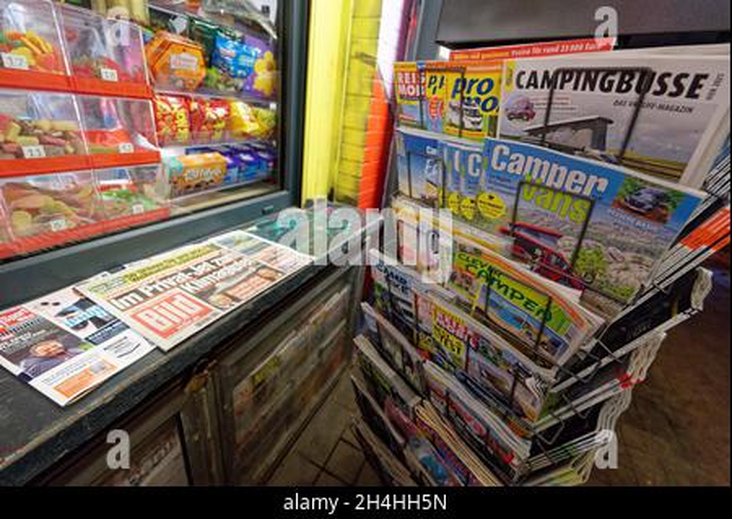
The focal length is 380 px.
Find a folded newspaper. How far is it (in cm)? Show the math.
Pixel: (181, 290)
Opposite edges: (90, 298), (283, 274)
Apparent span = √((283 − 90)² + (298 − 274)²) = 194 px
Actual span ≈ 33.7 cm
Distance = focal length × actual span / apparent span = 380 × 33.7 / 194 = 66.0 cm
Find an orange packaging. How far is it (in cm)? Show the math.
Pixel: (176, 62)
Opposite edges: (150, 41), (202, 82)
Apparent span = √((202 − 150)² + (82 − 41)²) = 66 px
Actual span ≈ 12.8 cm
Distance = focal length × actual span / apparent span = 380 × 12.8 / 66 = 73.7 cm
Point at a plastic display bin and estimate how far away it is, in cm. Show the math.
Pixel: (117, 130)
Opposite edges: (78, 103), (158, 160)
Apparent span = √((158 − 78)² + (160 − 103)²) = 98 px
Actual span ≈ 17.5 cm
Distance = focal length × actual span / apparent span = 380 × 17.5 / 98 = 67.9 cm
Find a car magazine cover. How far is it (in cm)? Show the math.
Pixel: (583, 218)
Opposite edges: (483, 179), (666, 249)
Apparent span = √((666 − 483)² + (249 − 179)²) = 196 px
Actual span ≈ 23.4 cm
Distance = focal length × actual span / apparent span = 380 × 23.4 / 196 = 45.4 cm
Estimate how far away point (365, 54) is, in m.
1.03
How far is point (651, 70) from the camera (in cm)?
38.8
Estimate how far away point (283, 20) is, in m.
0.89
